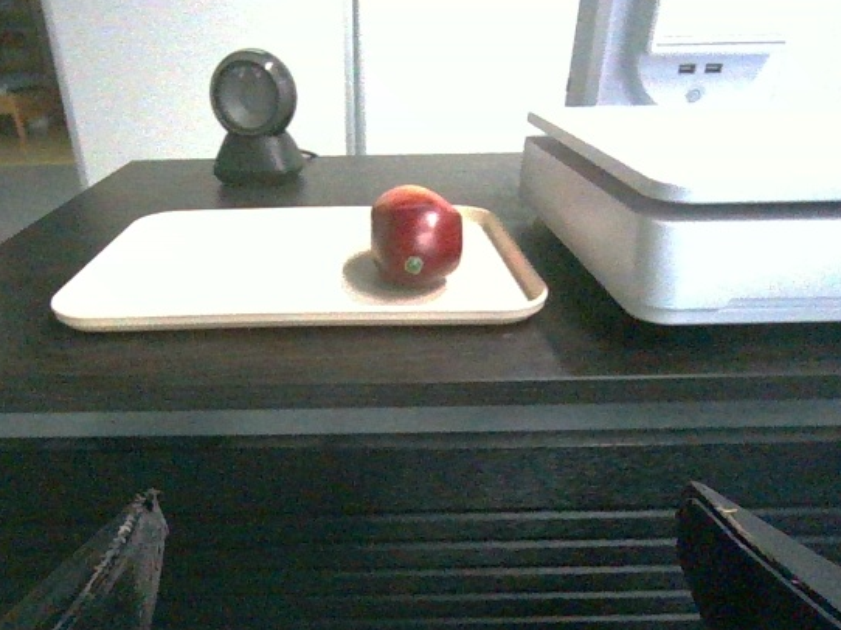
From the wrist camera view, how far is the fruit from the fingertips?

The fruit is located 12 inches from the end effector's fingertips.

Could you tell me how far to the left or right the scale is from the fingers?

For the fingers to line up with the scale, the hand should shift 6 inches right.

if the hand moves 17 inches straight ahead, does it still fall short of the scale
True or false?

false

